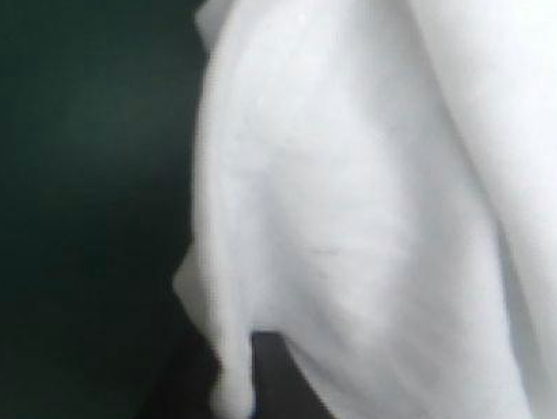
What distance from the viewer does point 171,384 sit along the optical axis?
0.097 m

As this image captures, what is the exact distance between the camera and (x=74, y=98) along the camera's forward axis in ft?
0.304

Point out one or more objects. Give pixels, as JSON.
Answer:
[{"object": "T-shirt", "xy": [400, 178]}]

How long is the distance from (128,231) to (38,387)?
3.2 centimetres

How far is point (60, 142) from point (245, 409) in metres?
0.046

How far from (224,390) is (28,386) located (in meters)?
0.034

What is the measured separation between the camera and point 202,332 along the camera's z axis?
0.111 metres

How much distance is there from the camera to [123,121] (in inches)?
3.78

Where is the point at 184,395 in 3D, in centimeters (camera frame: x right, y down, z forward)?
(-1.3, 2.5, 9.4)

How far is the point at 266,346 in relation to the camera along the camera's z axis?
11.0 centimetres

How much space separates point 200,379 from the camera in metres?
0.100

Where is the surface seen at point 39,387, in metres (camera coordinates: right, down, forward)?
(-0.039, 0.029, 0.110)

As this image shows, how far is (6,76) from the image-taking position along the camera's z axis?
0.093 m

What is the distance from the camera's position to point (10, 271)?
10.3cm
